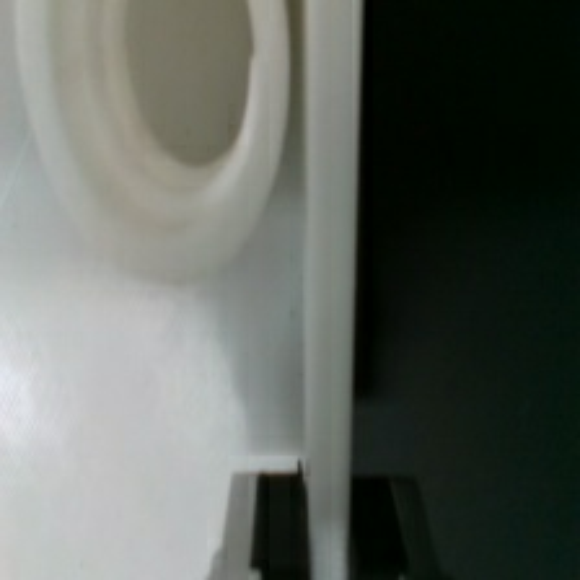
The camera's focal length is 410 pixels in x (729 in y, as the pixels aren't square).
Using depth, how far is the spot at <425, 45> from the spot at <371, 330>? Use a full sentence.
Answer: The actual distance between the spot at <425, 45> and the spot at <371, 330> is close to 4 cm.
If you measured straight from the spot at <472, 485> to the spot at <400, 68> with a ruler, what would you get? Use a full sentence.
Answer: The segment joining the spot at <472, 485> and the spot at <400, 68> has a length of 7 cm.
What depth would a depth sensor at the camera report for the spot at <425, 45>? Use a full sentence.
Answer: The range from the camera to the spot at <425, 45> is 9 cm.
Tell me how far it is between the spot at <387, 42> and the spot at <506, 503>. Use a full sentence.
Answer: The 3D distance between the spot at <387, 42> and the spot at <506, 503> comes to 8 cm.
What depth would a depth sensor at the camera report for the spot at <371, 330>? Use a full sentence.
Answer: The spot at <371, 330> appears at a camera distance of 10 cm.
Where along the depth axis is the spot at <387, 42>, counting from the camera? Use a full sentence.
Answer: The camera is separated from the spot at <387, 42> by 9 cm.
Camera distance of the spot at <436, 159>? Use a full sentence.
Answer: In this image, the depth of the spot at <436, 159> is roughly 9 cm.
